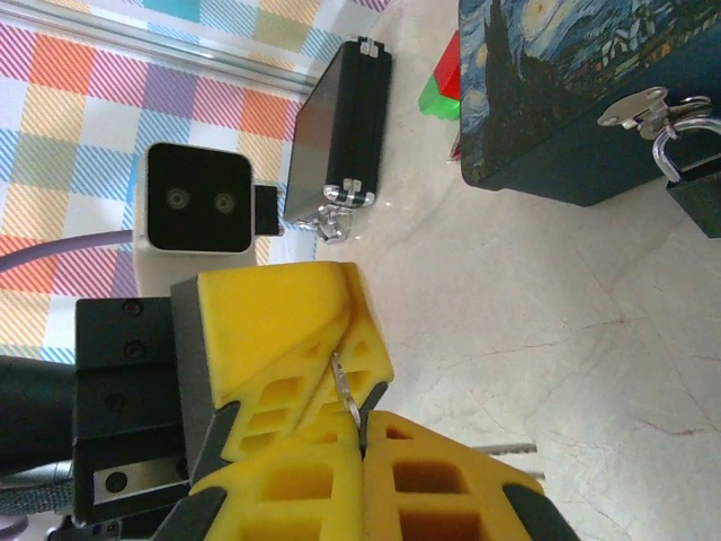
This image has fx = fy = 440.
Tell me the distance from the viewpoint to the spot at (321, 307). roughly 9.8 centimetres
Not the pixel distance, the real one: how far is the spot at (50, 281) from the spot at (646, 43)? roughly 85.3 centimetres
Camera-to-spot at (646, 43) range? roughly 13.5 centimetres
